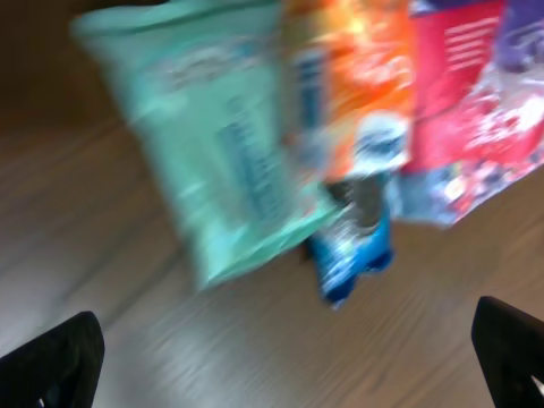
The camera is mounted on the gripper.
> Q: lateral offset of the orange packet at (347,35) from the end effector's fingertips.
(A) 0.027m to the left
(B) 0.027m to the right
B
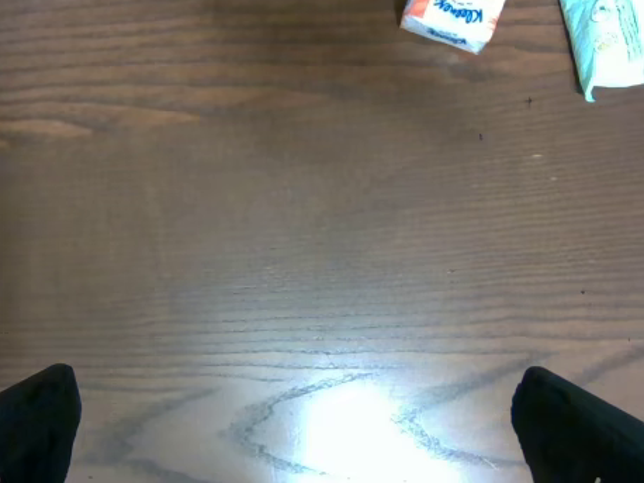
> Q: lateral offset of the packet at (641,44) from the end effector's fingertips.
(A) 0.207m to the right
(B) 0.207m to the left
A
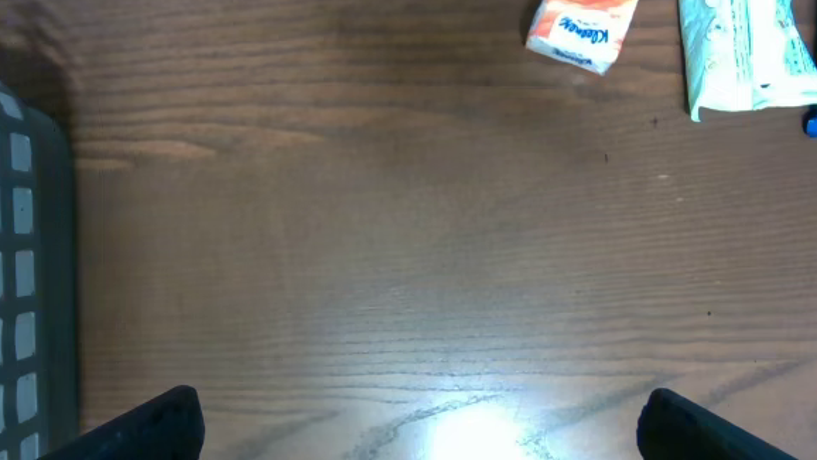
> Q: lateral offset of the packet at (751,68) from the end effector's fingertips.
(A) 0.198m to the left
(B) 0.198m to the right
B
